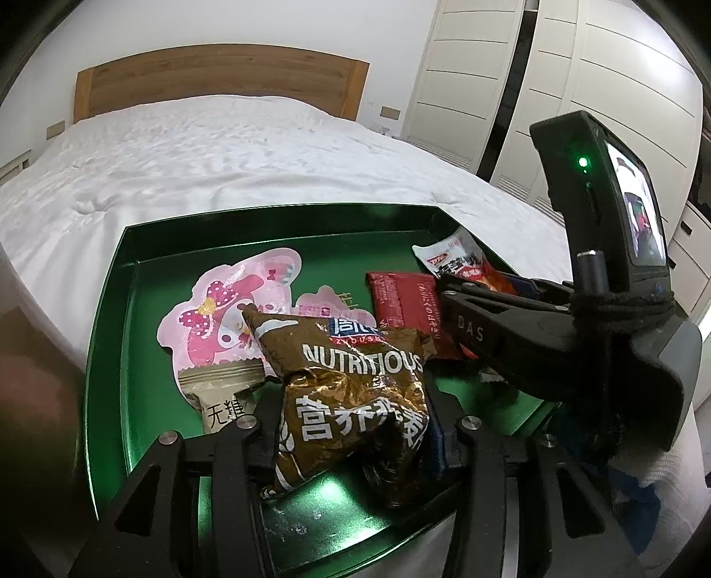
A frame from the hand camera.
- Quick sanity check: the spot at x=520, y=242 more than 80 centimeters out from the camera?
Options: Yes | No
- No
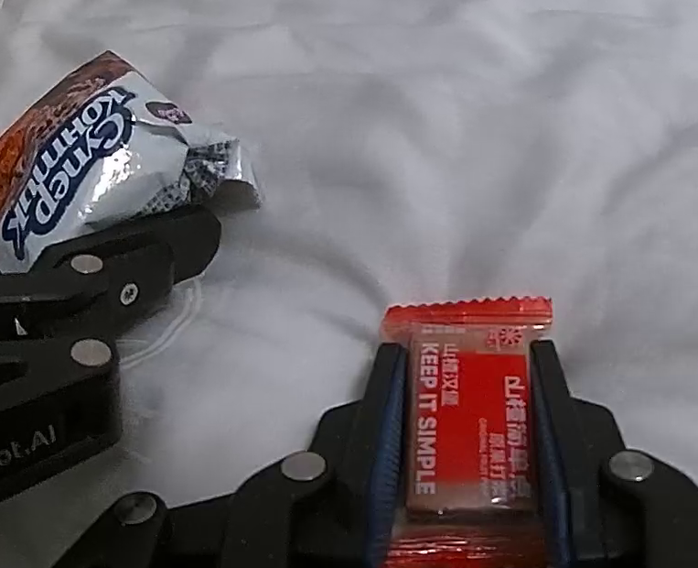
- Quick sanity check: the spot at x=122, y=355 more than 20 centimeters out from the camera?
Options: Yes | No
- No
